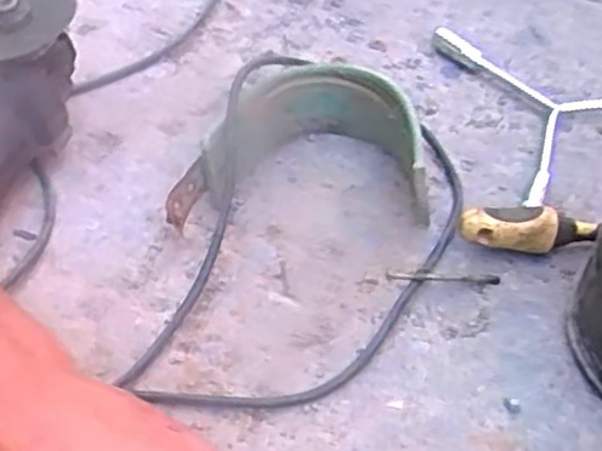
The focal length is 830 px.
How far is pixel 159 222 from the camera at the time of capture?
611 mm

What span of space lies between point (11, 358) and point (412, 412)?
0.892ft

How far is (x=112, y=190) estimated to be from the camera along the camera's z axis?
63.4 centimetres

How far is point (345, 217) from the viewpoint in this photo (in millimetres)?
624

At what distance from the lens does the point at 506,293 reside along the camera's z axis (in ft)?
1.868

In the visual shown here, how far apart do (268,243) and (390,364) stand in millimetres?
133

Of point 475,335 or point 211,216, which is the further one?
point 211,216

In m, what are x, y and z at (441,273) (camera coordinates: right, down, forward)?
(0.098, 0.033, 0.578)

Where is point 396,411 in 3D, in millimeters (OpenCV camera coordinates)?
(58, 114, 507)

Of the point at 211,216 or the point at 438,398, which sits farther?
the point at 211,216

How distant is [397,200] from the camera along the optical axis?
0.634 metres

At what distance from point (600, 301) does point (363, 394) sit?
155 mm

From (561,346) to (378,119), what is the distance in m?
0.219

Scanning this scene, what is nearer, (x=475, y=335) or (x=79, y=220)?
(x=475, y=335)

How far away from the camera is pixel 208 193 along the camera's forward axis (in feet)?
2.035

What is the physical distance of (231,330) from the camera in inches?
21.68

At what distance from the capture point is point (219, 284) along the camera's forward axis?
580 millimetres

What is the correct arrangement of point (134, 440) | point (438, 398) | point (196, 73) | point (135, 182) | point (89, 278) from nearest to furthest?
point (134, 440) < point (438, 398) < point (89, 278) < point (135, 182) < point (196, 73)

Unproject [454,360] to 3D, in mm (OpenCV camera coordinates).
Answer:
(99, 88, 536)

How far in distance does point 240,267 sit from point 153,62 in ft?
0.842

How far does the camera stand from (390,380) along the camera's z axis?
0.523m

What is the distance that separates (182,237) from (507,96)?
1.021 ft

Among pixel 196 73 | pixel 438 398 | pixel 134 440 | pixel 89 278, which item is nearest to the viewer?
pixel 134 440
